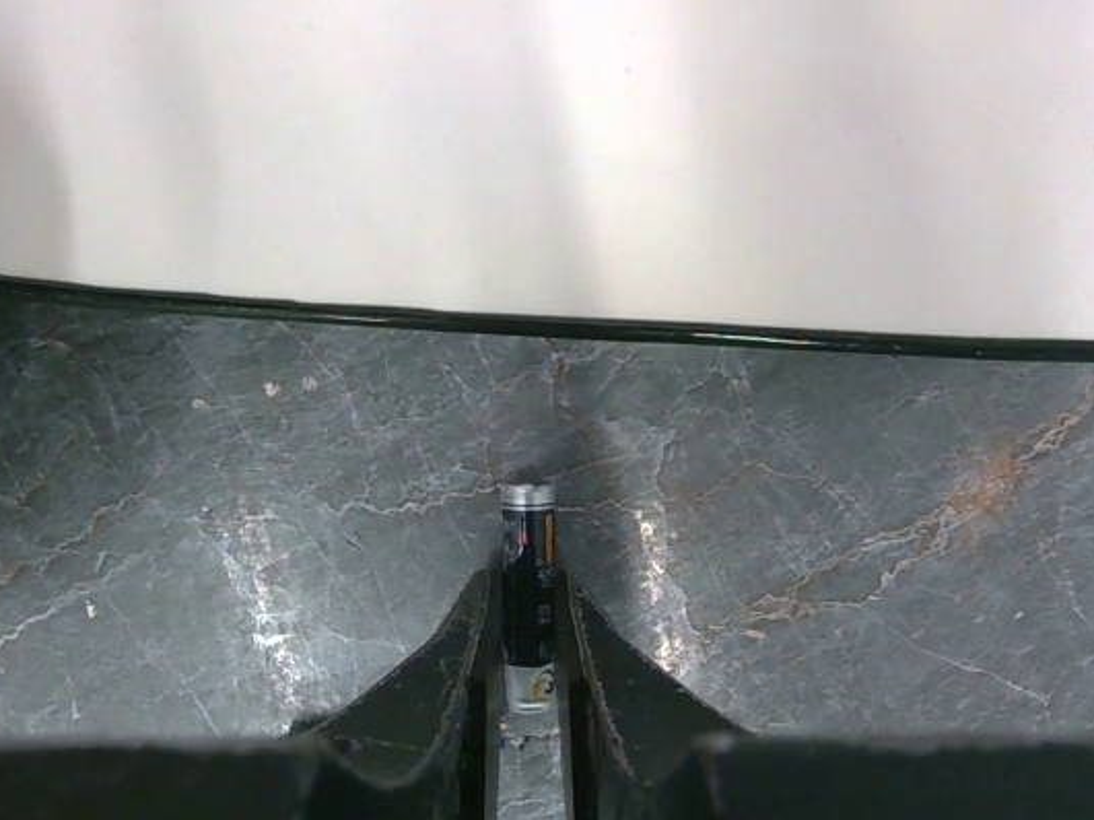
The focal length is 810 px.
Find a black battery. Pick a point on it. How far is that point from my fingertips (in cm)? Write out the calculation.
Where the fingertips would meet: at (526, 592), depth: about 14.9 cm
Black battery: at (526, 503), depth: about 14.4 cm
Forward = object depth - fingertip depth = 14.4 - 14.9 = -0.5 cm
Right of the fingertips: about 0.0 cm
Down from the fingertips: about -1.6 cm
Distance = sqrt(forward^2 + right^2 + down^2) = sqrt((-0.5)^2 + 0.0^2 + (-1.6)^2) = 1.7 cm
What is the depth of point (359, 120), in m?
0.131
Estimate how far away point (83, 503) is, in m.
0.150
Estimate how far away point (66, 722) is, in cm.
15.5
